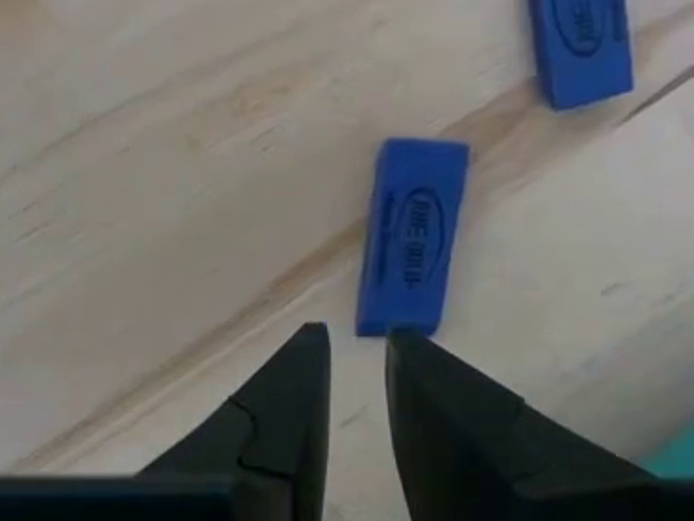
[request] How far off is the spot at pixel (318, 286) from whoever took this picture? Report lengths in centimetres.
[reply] 15.2 centimeters.
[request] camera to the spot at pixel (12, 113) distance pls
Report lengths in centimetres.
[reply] 12.8 centimeters.
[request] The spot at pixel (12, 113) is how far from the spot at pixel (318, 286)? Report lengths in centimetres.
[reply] 8.0 centimeters.
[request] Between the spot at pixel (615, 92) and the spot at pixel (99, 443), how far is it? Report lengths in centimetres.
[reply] 15.1 centimeters.
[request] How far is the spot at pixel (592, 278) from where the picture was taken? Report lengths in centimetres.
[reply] 16.4 centimeters.
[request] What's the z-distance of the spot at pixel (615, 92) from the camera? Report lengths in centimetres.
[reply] 14.4 centimeters.
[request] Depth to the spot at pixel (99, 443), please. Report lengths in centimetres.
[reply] 15.4 centimeters.
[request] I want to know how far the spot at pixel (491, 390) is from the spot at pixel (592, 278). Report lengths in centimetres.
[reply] 9.5 centimeters.
